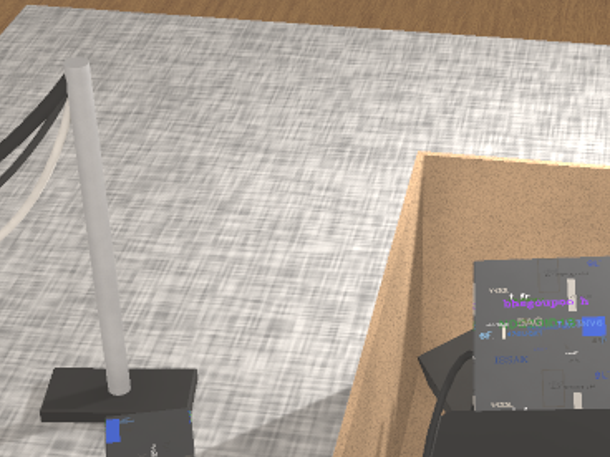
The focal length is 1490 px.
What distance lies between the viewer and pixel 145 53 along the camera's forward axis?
1927 millimetres

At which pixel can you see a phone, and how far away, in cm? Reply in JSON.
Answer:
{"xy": [537, 441], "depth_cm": 101.7}

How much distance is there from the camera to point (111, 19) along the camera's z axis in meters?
2.018

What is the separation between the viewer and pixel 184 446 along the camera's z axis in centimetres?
103.7

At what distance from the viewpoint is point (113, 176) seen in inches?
65.75

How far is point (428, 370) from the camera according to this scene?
1.174 meters

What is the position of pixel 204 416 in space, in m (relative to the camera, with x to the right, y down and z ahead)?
(-0.088, 0.165, 1.316)

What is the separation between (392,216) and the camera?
1.583m

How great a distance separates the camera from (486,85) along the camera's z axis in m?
1.829

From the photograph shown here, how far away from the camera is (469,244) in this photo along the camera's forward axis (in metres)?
1.288
